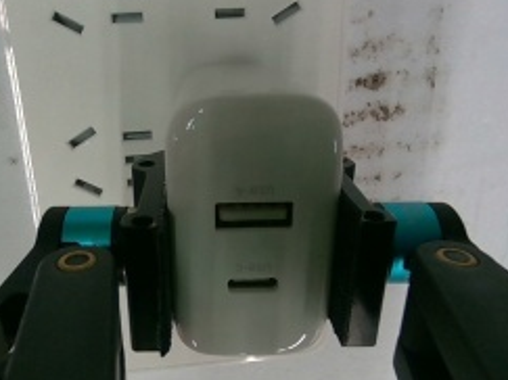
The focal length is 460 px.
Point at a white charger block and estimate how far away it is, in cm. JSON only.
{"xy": [254, 143], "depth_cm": 8.2}
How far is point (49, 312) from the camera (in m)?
0.062
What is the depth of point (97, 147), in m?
0.120
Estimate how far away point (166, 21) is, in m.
0.112
